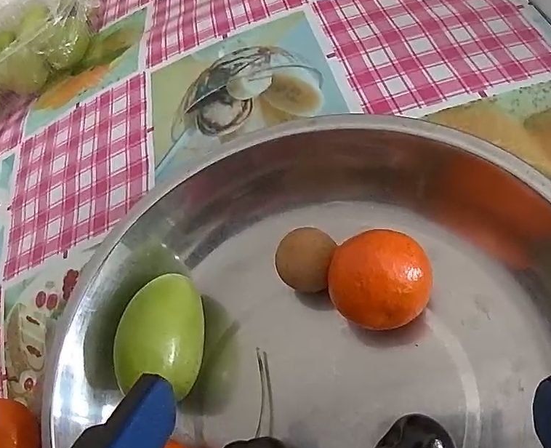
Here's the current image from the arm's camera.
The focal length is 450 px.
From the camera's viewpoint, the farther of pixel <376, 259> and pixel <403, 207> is pixel <403, 207>.
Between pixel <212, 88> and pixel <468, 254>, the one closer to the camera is pixel <468, 254>.
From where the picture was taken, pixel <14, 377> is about 21.7 cm away.
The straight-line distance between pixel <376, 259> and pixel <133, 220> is 10.7 cm.
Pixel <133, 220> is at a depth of 19.0 cm.
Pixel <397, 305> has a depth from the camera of 14.3 cm.
